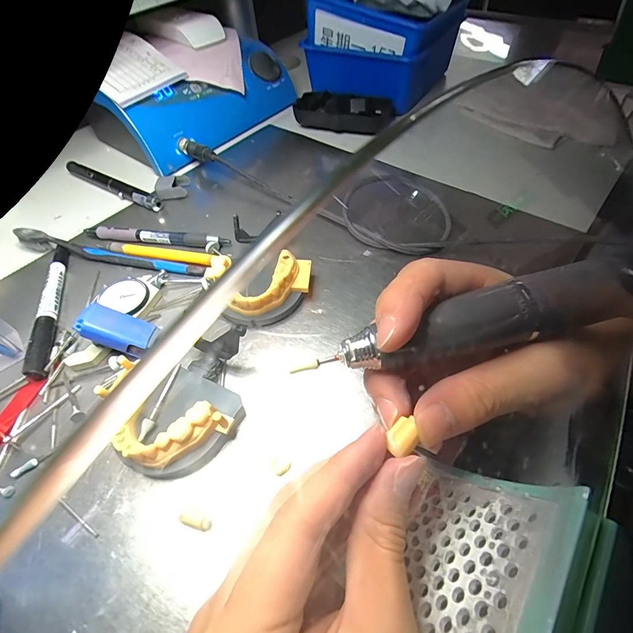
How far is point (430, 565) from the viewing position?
142 mm

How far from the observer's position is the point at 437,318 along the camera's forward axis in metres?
0.14

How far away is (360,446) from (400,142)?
459 millimetres

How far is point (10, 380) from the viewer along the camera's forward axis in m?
0.25

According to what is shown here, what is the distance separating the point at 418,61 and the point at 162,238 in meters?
0.34

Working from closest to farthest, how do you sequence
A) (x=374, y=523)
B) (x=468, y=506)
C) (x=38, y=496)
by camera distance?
1. (x=374, y=523)
2. (x=468, y=506)
3. (x=38, y=496)

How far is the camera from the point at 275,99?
0.45 meters

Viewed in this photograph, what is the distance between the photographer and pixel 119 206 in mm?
361

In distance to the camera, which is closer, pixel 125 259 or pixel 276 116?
pixel 125 259

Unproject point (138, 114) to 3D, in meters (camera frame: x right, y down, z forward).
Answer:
(-0.178, -0.201, 0.352)

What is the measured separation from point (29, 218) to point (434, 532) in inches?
17.45

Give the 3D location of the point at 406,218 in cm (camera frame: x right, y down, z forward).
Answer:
(8.3, -9.0, 32.5)

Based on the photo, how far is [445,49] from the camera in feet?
1.45

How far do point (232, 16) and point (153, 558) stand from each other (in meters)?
0.59

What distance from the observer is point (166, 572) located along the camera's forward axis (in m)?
0.17

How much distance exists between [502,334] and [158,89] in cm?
40.5

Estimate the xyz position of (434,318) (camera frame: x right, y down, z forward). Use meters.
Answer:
(0.047, 0.001, 0.140)

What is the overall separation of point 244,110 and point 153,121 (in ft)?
0.36

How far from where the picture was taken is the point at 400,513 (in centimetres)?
12.3

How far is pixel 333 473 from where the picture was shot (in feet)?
0.39

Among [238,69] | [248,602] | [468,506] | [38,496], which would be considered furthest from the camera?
[238,69]

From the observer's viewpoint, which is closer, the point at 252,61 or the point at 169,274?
the point at 169,274
